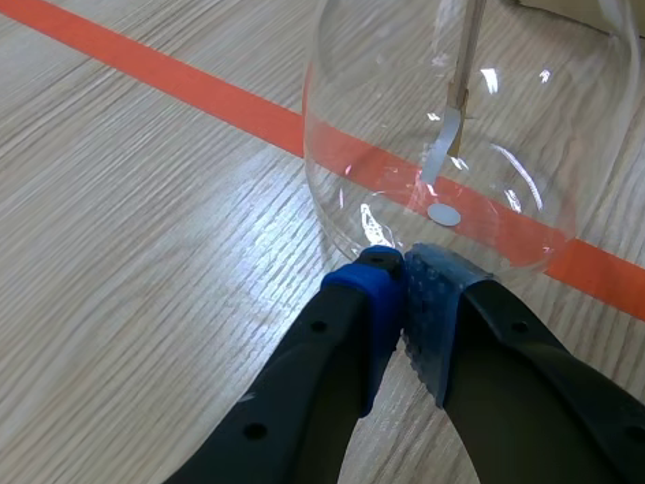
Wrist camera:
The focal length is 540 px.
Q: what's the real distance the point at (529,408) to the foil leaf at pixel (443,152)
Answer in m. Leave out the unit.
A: 0.17
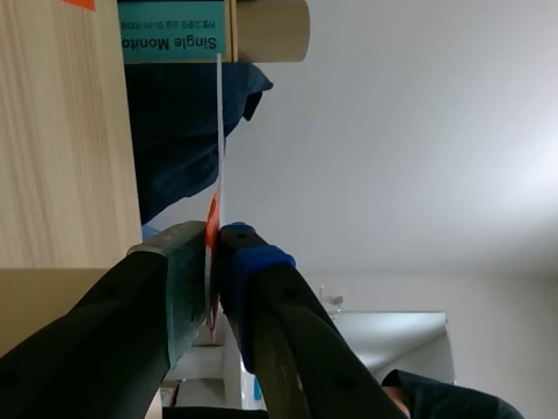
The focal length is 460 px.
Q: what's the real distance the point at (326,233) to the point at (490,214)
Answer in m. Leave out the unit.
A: 0.67
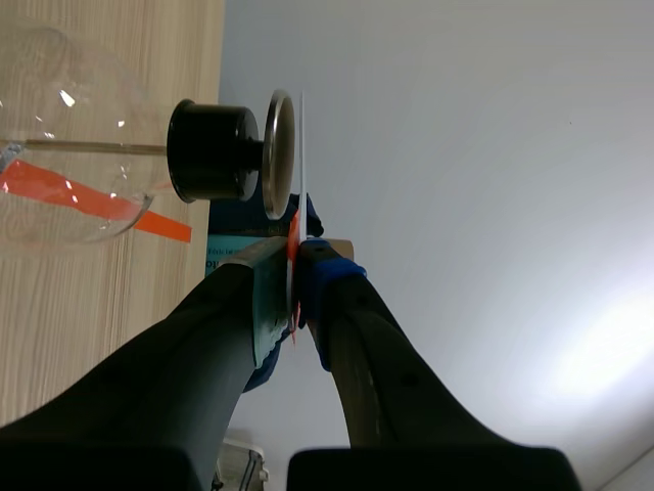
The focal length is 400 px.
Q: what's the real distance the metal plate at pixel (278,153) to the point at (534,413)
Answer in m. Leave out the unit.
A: 1.90
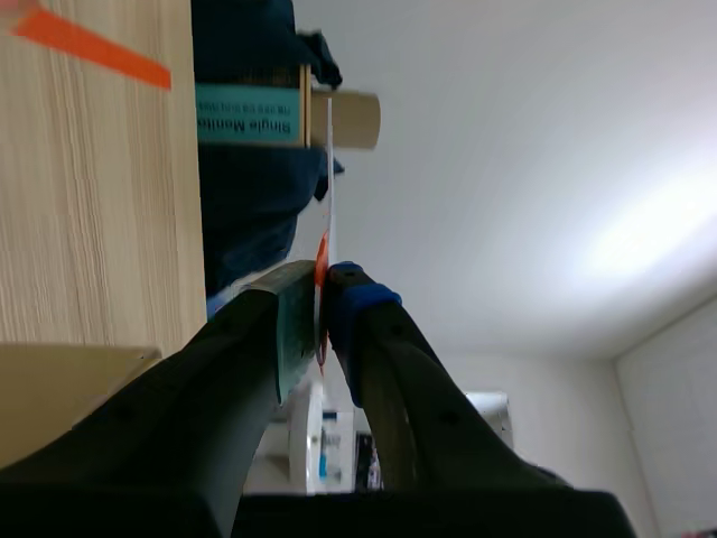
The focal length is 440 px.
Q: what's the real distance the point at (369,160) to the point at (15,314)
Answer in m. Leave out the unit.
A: 1.07
